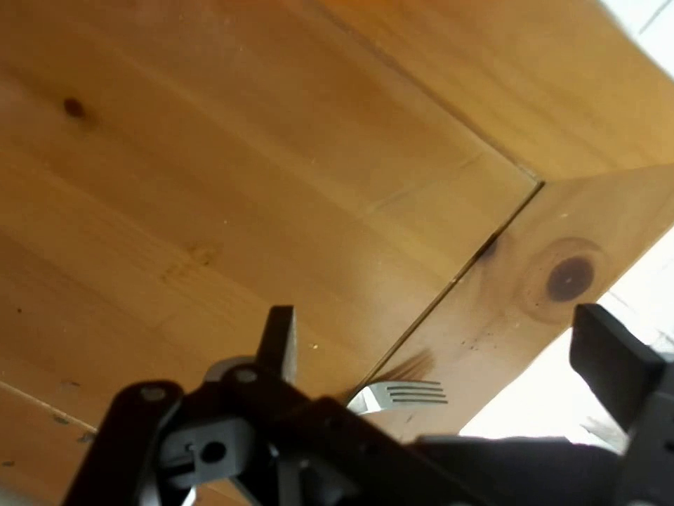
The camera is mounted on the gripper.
Question: Which is farther away in this picture, the fork at (403, 396) or the spot at (593, 475)?
Answer: When the fork at (403, 396) and the spot at (593, 475) are compared by camera distance, the farther is the fork at (403, 396).

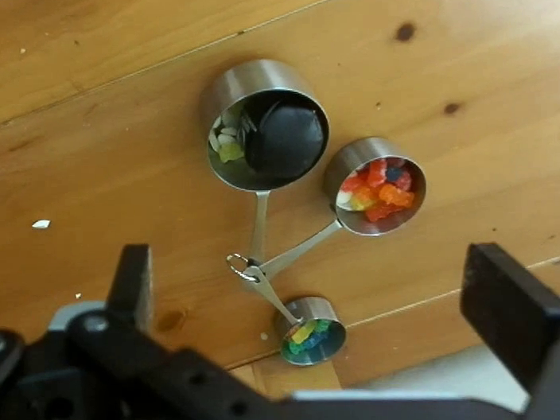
Question: Which is farther away in this picture, the spot at (287, 220) or the measuring cup at (249, 83)?
Answer: When the spot at (287, 220) and the measuring cup at (249, 83) are compared by camera distance, the farther is the spot at (287, 220).

